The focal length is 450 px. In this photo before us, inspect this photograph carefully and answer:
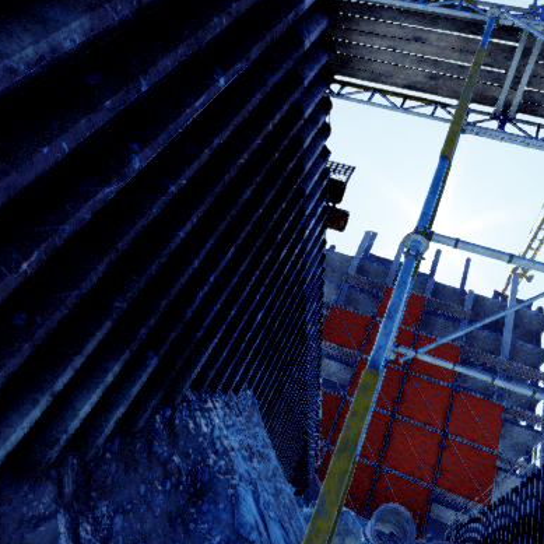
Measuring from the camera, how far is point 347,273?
42.6 metres

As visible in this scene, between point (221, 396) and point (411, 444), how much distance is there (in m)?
29.8

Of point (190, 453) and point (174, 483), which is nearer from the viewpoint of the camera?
point (174, 483)

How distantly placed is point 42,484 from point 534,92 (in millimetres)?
7236

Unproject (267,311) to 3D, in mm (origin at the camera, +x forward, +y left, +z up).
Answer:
(7905, 25, -678)

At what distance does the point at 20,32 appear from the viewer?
8.21ft

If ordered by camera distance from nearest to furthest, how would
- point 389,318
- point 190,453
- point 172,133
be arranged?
point 389,318 → point 172,133 → point 190,453

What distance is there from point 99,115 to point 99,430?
2.75 meters

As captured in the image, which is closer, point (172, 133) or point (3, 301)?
point (3, 301)

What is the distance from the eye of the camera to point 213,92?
13.7 ft

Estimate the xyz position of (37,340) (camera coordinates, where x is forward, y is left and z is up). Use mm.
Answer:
(3216, 1539, -454)

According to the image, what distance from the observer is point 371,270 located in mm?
46737

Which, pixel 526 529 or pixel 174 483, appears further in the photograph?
pixel 526 529

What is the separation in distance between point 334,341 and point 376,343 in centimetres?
3645

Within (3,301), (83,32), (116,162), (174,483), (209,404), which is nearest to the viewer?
(83,32)

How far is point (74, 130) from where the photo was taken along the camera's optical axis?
9.66 ft

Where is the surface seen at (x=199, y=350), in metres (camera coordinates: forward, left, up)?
(5.80, 0.87, -0.98)

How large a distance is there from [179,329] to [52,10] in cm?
316

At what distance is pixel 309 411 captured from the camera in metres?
15.9

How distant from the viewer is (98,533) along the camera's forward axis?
3.84 meters

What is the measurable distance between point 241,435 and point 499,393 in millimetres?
36199

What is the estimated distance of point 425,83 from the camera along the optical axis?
6.57 metres

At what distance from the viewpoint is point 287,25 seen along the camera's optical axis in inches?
202
